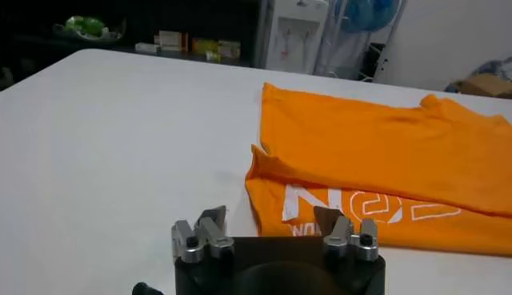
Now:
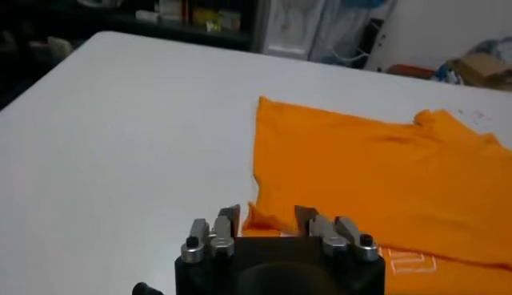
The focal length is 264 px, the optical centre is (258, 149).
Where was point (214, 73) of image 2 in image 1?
[210, 87]
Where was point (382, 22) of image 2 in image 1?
[382, 46]
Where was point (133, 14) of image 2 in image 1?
[132, 46]
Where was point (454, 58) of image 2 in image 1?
[458, 81]
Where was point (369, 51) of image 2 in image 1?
[372, 75]
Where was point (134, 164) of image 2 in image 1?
[95, 196]
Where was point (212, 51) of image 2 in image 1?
[209, 66]
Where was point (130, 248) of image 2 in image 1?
out of view
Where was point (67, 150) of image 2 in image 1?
[1, 178]
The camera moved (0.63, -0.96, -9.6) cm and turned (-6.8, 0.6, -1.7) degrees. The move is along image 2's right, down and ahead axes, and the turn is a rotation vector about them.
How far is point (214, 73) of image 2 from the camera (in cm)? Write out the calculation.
Same point in image 1: (210, 87)
Lens distortion: small
Without the rotation = (210, 87) rotated by (6.8, -0.6, 1.7) degrees = (208, 51)
Parallax in y = 51 − 73 = -22 px
Pixels from centre = 51 − 149 = -98 px
Depth = (focal length × move down − pixels from centre × move ahead) / parallax = (264 × (-0.96) − (-98) × (-9.6)) / (-22) = (-253.44 − 940.8) / (-22) = -1194.24 / (-22) = 54.3 cm
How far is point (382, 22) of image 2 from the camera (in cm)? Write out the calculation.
Same point in image 1: (382, 46)
Lens distortion: small
Without the rotation = (382, 46) rotated by (6.8, -0.6, 1.7) degrees = (389, 13)
Parallax in y = 13 − 22 = -9 px, too small to triangulate
Depth ≈ 179.7 cm
